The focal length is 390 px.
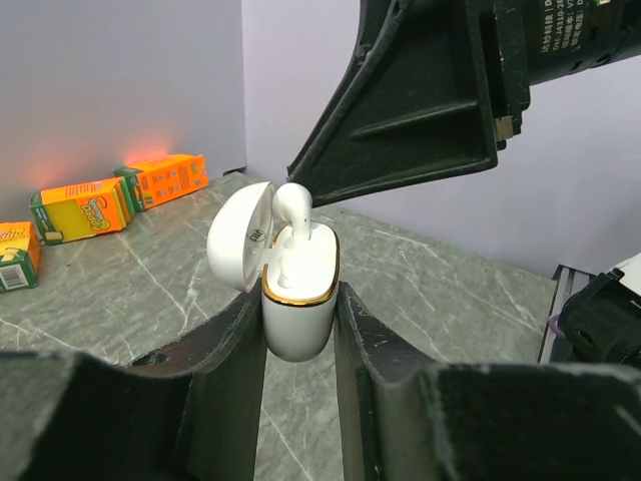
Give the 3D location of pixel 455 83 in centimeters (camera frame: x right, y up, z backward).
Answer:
(5.2, 6.1, -14.9)

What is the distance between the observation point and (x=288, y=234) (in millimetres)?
137

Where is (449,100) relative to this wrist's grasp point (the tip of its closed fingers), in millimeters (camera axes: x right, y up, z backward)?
(56, 73, -2)

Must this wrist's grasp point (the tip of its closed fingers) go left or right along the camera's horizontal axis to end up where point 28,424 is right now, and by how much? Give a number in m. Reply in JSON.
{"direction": "left", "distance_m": 0.017}

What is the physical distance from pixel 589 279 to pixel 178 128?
0.81 meters

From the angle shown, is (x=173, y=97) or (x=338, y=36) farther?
(x=173, y=97)

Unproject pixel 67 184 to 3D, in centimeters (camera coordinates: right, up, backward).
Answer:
(-44.5, 10.3, -68.7)

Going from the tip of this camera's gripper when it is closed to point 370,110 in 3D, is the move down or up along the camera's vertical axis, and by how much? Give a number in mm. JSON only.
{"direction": "up", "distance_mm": 69}

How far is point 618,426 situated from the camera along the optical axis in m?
0.03

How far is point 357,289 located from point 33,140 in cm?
56.3

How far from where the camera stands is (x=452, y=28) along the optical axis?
5.59 inches

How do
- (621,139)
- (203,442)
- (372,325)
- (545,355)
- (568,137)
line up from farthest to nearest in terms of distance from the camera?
(568,137) > (621,139) > (545,355) > (372,325) > (203,442)

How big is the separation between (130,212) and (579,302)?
0.69 meters

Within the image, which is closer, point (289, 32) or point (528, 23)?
point (528, 23)

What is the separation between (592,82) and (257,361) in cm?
62.9

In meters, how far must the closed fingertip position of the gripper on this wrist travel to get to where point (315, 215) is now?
0.63

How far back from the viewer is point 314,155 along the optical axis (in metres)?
0.16

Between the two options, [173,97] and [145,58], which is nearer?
[145,58]

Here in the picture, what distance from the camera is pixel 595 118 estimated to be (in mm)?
549

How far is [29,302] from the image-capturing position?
0.52 m

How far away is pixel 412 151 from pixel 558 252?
0.62 m

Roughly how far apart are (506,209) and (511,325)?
228 mm

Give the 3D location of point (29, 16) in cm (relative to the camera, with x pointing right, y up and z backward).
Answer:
(-41.3, 32.3, -55.5)

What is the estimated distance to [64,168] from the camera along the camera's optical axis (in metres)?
0.67

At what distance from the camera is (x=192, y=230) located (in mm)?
697

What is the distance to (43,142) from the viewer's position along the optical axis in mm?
631

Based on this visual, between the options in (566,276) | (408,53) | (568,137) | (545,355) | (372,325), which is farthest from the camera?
(566,276)
